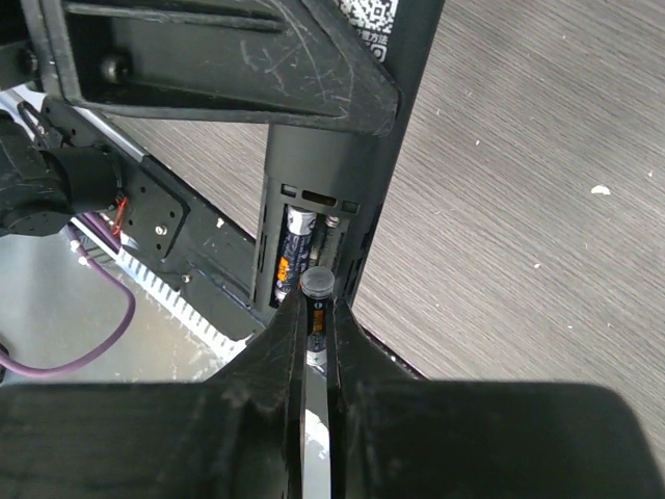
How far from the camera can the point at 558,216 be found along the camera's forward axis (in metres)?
0.302

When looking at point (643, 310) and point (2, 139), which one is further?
point (2, 139)

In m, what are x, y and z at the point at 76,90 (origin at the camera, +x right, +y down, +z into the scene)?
(-0.062, -0.039, 0.108)

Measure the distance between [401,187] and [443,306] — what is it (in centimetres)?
9.8

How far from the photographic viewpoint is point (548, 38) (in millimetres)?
278

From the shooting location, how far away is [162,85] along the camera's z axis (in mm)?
119

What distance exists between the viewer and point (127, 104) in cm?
11.3

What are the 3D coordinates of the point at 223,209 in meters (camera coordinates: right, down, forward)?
(-0.099, -0.037, 0.410)

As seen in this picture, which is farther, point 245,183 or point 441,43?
point 245,183

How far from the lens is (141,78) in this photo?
11.8cm

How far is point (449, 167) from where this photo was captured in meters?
0.322

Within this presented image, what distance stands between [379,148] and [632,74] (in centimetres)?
22.6

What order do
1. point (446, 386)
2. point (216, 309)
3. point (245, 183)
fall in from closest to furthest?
point (446, 386), point (245, 183), point (216, 309)

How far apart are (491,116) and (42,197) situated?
34.1 cm

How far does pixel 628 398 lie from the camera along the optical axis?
1.032 feet

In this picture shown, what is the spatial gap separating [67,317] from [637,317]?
57.9 cm

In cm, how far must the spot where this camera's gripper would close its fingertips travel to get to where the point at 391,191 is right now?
20.9

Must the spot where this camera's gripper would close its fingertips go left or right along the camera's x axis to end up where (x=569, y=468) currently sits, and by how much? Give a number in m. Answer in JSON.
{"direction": "right", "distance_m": 0.021}

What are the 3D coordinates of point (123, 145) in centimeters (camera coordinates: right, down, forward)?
(-20.4, -10.2, 43.4)

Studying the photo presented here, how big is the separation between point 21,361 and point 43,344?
6.4 cm

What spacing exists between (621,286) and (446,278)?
0.378ft

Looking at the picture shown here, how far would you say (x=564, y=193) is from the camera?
298mm

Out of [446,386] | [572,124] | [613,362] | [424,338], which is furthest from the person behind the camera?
[424,338]

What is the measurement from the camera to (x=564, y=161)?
292 millimetres

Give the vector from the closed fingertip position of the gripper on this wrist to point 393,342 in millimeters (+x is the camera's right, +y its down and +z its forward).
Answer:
(55, 61, 227)

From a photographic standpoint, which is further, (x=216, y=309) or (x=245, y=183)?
(x=216, y=309)

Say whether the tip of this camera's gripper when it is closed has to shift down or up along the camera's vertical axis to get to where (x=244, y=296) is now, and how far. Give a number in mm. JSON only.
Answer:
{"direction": "down", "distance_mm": 28}
